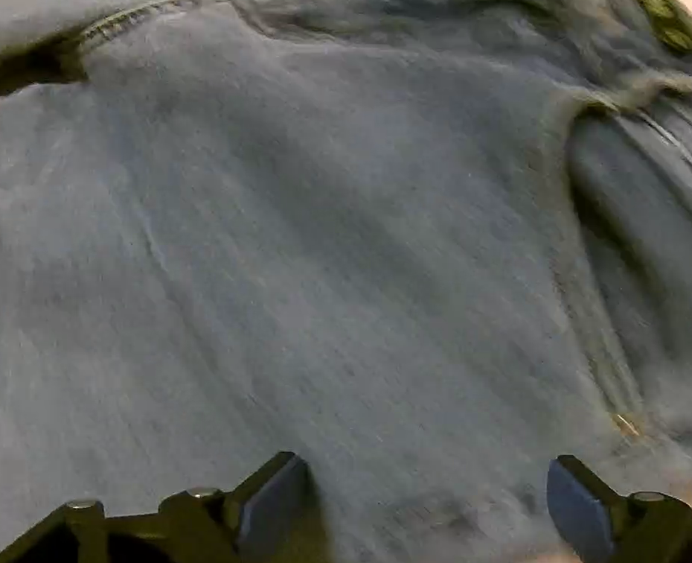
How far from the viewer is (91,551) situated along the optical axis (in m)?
0.073

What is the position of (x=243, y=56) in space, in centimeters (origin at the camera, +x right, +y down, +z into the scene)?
(-3.8, -8.0, 18.5)

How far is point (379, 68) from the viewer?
18.1 cm

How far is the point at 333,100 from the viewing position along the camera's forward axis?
6.91 inches

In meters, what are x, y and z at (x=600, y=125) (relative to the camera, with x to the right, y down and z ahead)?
(0.079, -0.052, 0.161)

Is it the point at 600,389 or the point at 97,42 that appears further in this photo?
the point at 97,42

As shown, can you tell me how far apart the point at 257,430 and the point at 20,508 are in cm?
9.4

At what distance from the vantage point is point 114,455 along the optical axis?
158mm

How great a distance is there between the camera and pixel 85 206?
0.187 metres

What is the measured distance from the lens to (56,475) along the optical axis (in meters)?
0.158

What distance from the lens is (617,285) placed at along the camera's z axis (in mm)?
151

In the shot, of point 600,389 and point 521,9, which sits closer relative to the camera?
point 600,389

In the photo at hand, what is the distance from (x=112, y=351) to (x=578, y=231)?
150mm

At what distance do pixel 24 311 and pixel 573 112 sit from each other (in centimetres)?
19.8

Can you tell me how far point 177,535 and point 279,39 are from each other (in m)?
0.169

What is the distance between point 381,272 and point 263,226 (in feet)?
0.132

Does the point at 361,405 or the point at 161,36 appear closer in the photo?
the point at 361,405

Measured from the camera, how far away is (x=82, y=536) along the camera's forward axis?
0.253 feet

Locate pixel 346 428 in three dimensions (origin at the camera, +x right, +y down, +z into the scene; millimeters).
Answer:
(0, 38, 143)

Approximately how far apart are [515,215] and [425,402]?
60mm

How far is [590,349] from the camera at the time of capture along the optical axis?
5.61 inches
